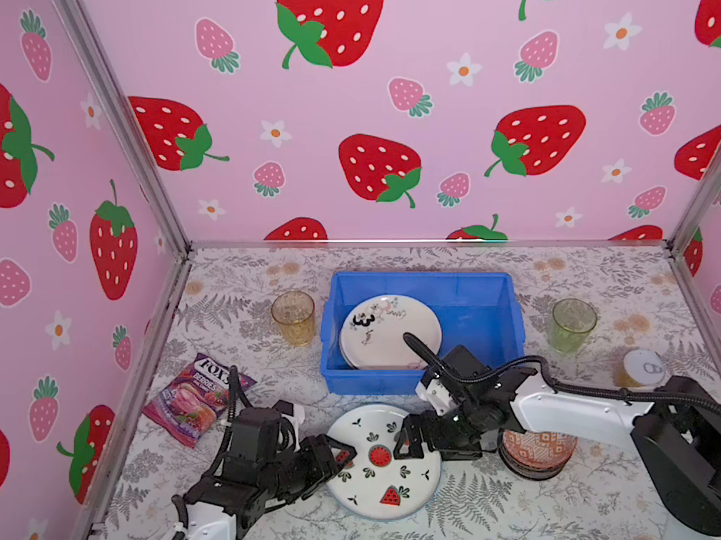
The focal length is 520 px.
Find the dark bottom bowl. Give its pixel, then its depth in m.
(528, 472), 0.816 m
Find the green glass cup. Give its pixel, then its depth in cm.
(568, 333), 98.6 cm
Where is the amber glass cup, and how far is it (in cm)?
(295, 320), 97.7 cm
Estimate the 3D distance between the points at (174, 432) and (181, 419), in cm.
2.4
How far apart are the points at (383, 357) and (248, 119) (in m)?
0.54
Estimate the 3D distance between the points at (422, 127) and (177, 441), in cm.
75.3
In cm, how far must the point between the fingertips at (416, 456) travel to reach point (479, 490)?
12.1
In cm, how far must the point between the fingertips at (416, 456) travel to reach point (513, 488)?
17.3
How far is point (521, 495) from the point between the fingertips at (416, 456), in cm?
18.7
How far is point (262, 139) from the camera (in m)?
1.07
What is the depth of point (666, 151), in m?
1.09
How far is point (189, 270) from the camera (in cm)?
120.1
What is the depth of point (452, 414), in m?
0.79
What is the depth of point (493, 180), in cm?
114.3
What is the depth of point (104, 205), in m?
0.97
